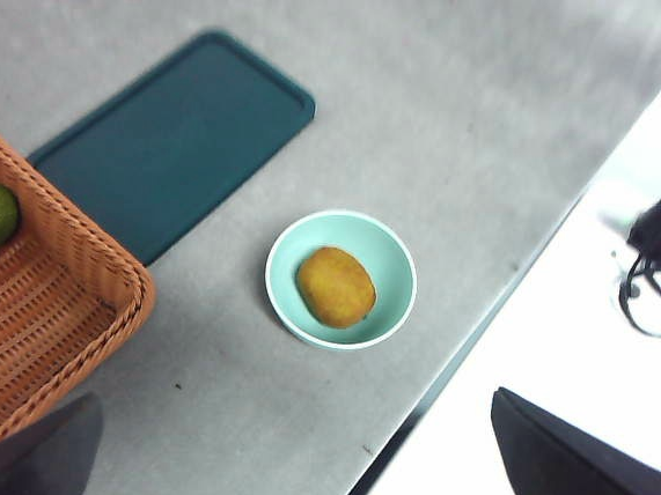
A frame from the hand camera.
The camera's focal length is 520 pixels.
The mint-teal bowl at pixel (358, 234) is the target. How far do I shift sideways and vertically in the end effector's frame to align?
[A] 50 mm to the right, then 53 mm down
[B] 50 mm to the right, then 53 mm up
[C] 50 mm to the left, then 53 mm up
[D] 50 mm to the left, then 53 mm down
[A]
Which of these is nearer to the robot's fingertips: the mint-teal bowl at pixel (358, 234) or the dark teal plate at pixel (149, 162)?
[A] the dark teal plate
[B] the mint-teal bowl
[B]
